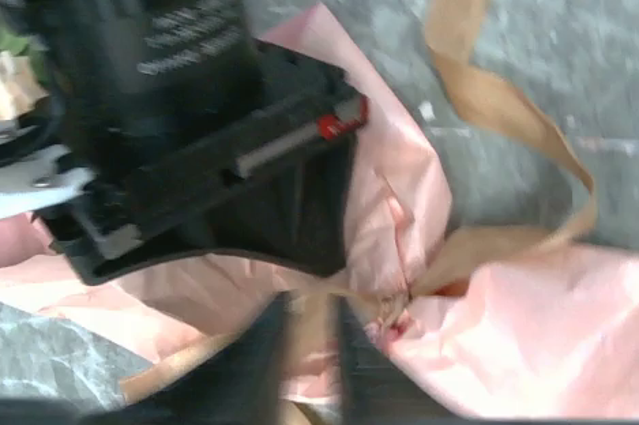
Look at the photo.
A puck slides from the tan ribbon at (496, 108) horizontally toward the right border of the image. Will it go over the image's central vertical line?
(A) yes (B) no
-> B
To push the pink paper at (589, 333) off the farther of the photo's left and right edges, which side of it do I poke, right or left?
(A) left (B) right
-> B
